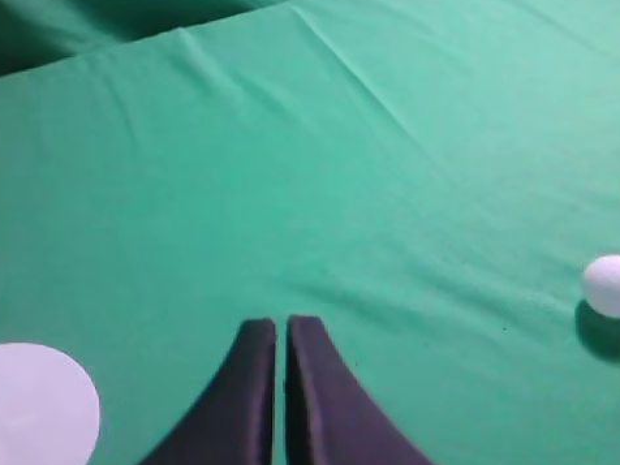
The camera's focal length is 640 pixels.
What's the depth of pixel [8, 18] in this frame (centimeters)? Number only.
64.2
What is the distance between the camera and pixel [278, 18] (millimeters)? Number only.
713
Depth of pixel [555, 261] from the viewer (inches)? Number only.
18.3
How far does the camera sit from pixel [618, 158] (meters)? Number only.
0.535
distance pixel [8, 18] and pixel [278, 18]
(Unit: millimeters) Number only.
286
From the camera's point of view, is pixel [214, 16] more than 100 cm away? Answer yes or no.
no
